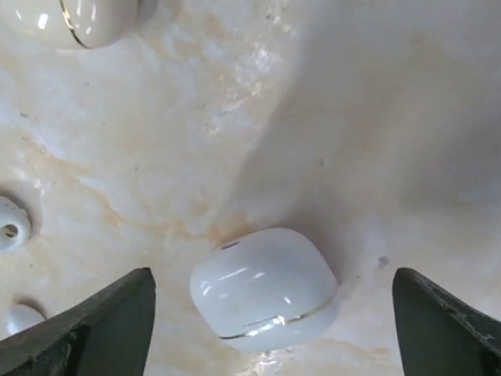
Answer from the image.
0.1 m of clearance, enough for the white charging case near (261, 284)? Reply YES or NO.
YES.

Along the viewing direction, how far away is the white charging case near (261, 284)?
0.177 m or so.

